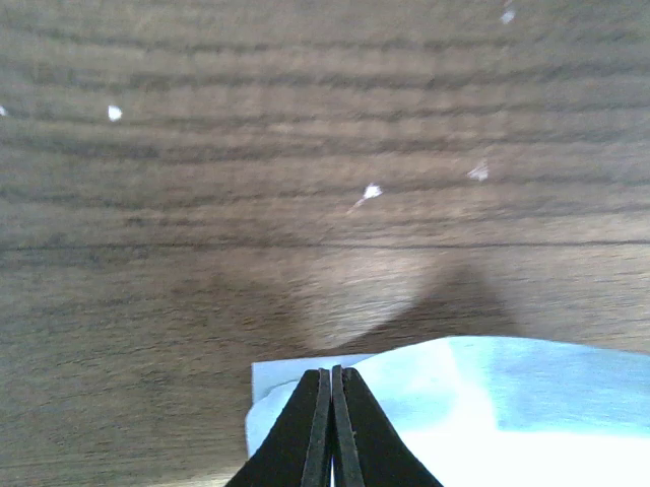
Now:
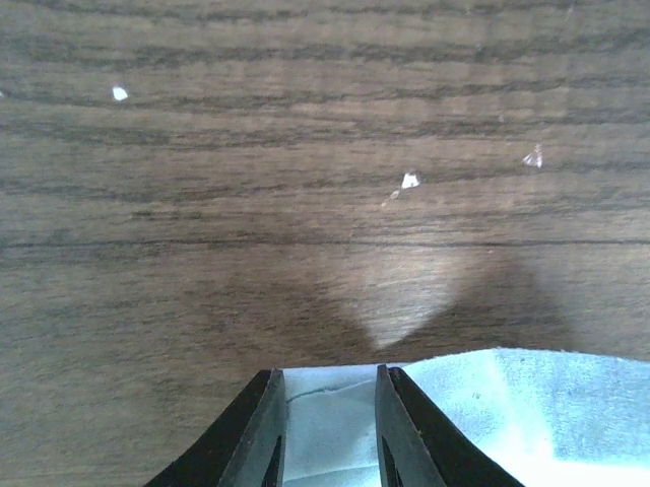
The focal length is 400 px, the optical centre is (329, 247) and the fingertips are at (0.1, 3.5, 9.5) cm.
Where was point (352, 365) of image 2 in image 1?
[321, 357]
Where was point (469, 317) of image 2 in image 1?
[427, 310]
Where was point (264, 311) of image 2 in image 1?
[244, 307]
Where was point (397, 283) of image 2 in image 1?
[362, 281]
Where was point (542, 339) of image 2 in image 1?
[490, 330]
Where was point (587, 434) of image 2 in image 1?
[520, 406]
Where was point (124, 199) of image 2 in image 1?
[117, 206]
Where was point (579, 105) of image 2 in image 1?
[515, 127]
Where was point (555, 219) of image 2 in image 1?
[498, 224]
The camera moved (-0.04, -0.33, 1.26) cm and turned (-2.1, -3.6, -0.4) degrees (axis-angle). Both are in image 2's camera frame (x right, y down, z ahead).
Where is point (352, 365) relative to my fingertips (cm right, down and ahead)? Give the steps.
Same point in image 1: (321, 357)
Lens distortion: small
Without the rotation = (321, 357) rotated by (2.1, 3.6, 0.4) degrees = (345, 341)
Disparity in y = 341 - 365 = -24 px
Pixels from centre = 341 - 247 = 94 px
Depth = (focal length · move down - pixels from centre · move ahead) / disparity = (400 · (-0.33) - 94 · 1.26) / (-24) = (-132 - 118.44) / (-24) = -250.44 / (-24) = 10.4 cm
Right of the camera = (x - centre x) · depth / focal length = (352 - 329) · 10.4 / 400 = 0.6 cm
Down from the camera = (y - centre y) · depth / focal length = (365 - 247) · 10.4 / 400 = 3.1 cm
Offset = (right, down, depth) - fingertips = (0.6, 3.1, 10.4) - (0.1, 3.5, 9.5) = (0.5, -0.4, 0.9) cm
Between the fingers? maybe
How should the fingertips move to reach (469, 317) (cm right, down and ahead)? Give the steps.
Same point in image 1: (427, 310)
Lens distortion: small
Without the rotation = (427, 310) rotated by (2.1, 3.6, 0.4) degrees = (453, 297)
Disparity in y = 297 - 317 = -20 px
Pixels from centre = 297 - 247 = 50 px
Depth = (focal length · move down - pixels from centre · move ahead) / disparity = (400 · (-0.33) - 50 · 1.26) / (-20) = (-132 - 63) / (-20) = -195 / (-20) = 9.8 cm
Right of the camera = (x - centre x) · depth / focal length = (469 - 329) · 9.8 / 400 = 3.4 cm
Down from the camera = (y - centre y) · depth / focal length = (317 - 247) · 9.8 / 400 = 1.7 cm
Offset = (right, down, depth) - fingertips = (3.4, 1.7, 9.8) - (0.1, 3.5, 9.5) = (3.3, -1.8, 0.3) cm
Between the fingers? maybe
